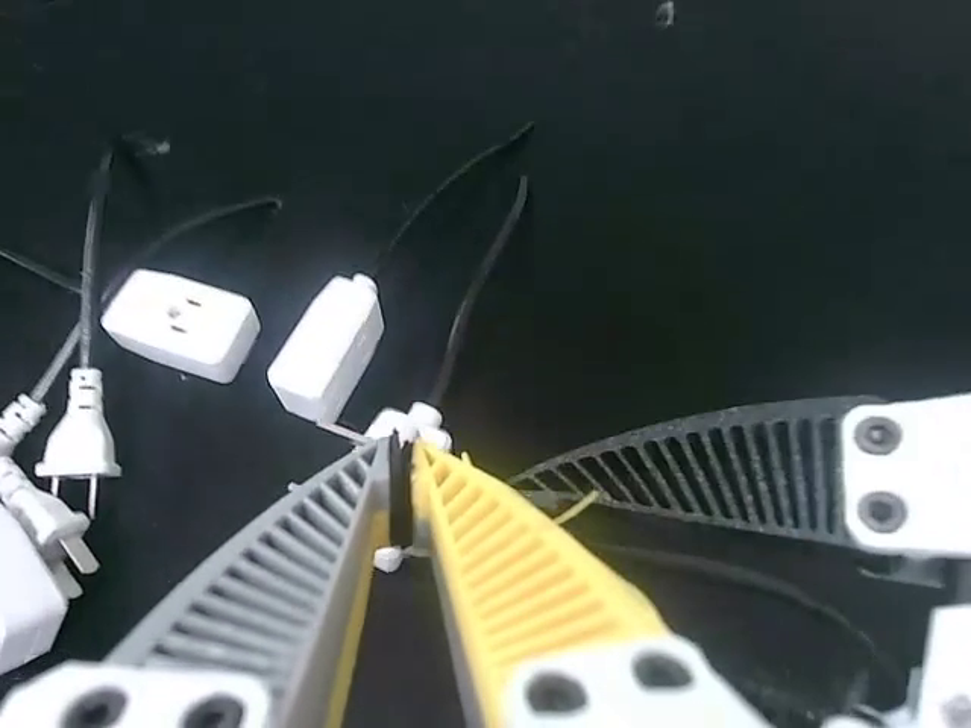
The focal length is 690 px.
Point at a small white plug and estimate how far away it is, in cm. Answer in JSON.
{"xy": [411, 423], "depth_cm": 24.1}
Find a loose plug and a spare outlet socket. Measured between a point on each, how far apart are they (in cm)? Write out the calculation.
Loose plug: at (76, 440), depth ≈ 23.5 cm
Spare outlet socket: at (179, 322), depth ≈ 25.3 cm
Difference across the image ≈ 4.9 cm
Depth difference = 25.3 − 23.5 = 1.8 cm
Straight-line distance = √(difference across the image² + depth difference²) = √(4.9² + 1.8²) = 5.2 cm
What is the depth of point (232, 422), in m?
0.255
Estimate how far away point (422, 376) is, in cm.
26.8
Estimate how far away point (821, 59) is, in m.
0.369
